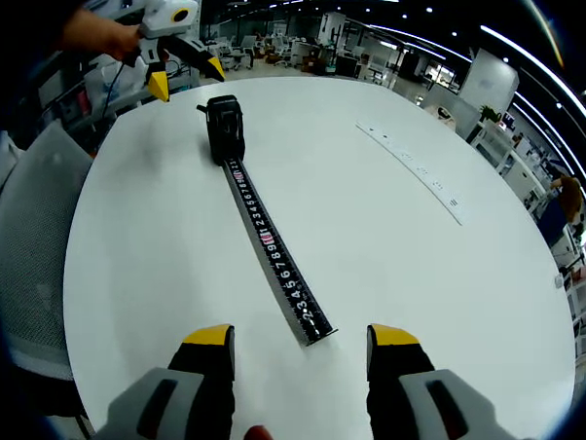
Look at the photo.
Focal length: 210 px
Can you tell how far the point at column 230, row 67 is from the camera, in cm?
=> The point at column 230, row 67 sits about 336.5 cm away.
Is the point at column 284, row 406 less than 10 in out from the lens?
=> yes
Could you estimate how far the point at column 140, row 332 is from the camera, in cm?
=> That's 13.0 cm.
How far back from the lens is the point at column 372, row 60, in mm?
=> It's about 3896 mm away.
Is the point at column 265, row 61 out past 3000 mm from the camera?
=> yes
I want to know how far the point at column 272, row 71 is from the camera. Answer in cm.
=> 340.6 cm, roughly.
